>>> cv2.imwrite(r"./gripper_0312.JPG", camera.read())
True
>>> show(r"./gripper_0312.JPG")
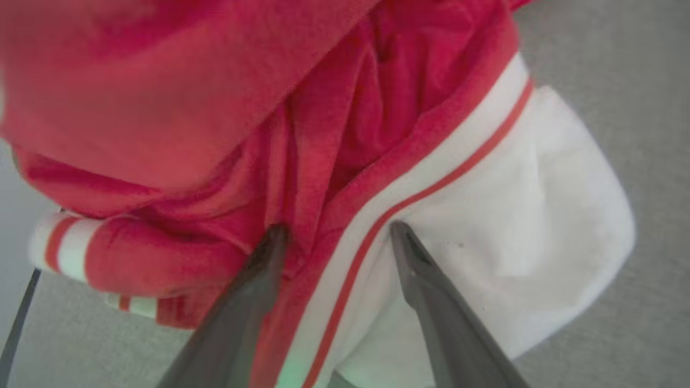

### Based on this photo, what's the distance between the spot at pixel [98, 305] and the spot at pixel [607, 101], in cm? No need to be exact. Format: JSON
{"result_cm": 27}

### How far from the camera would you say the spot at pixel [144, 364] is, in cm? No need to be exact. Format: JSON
{"result_cm": 12}

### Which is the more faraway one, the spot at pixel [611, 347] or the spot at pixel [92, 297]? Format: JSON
{"result": "spot at pixel [92, 297]"}

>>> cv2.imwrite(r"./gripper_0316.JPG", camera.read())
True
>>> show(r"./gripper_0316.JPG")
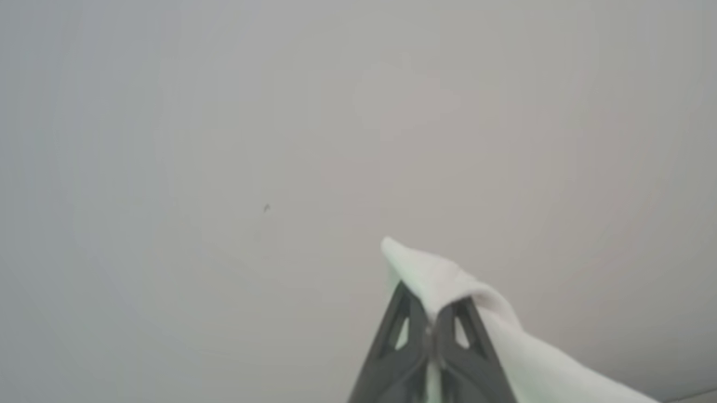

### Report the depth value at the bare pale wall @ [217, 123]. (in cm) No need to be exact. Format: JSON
{"result_cm": 44}

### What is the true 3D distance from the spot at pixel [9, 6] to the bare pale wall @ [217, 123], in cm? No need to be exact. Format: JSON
{"result_cm": 17}

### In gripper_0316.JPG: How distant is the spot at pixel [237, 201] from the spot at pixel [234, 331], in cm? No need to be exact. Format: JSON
{"result_cm": 17}

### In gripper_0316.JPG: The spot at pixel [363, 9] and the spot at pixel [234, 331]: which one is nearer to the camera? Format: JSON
{"result": "spot at pixel [363, 9]"}

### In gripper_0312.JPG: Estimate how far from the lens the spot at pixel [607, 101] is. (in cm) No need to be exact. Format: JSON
{"result_cm": 12}

